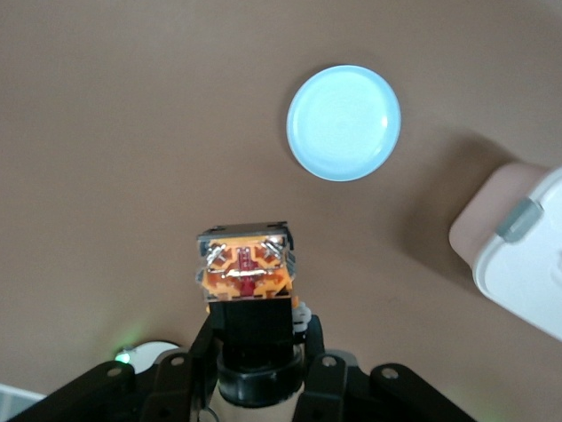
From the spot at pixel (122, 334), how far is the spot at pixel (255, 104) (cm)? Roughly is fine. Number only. 53
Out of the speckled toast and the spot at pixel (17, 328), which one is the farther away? Not in frame.
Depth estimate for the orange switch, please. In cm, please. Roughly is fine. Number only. 13
